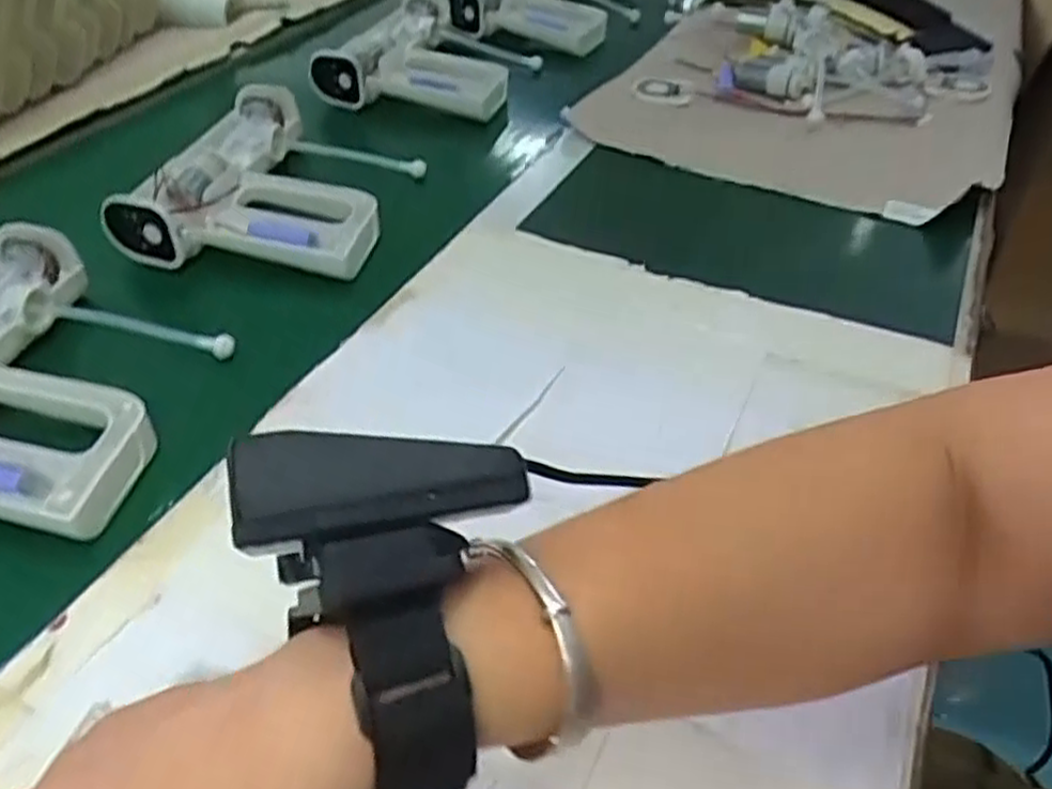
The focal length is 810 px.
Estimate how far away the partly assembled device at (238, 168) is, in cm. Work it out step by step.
Opposite edges: (101, 225), (425, 164)
Real size ≈ 25.4 cm
Size in the image = √((425 - 101)² + (225 - 164)²) = 330 px
Depth = focal length · real size / size in the image = 810 · 25.4 / 330 = 62.3 cm
